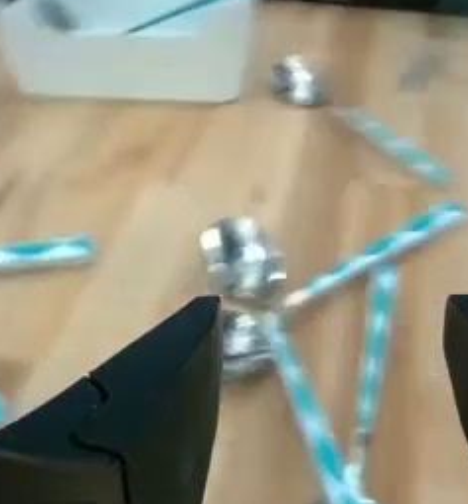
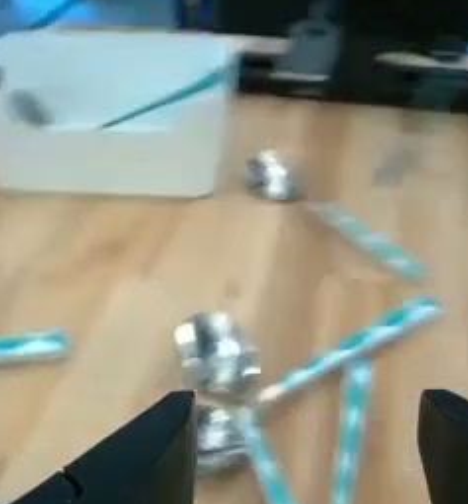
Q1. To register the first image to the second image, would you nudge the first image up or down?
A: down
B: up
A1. A

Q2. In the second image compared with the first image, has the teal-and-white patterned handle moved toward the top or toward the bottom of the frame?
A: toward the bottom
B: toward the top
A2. A

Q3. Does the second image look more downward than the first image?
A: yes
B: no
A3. B

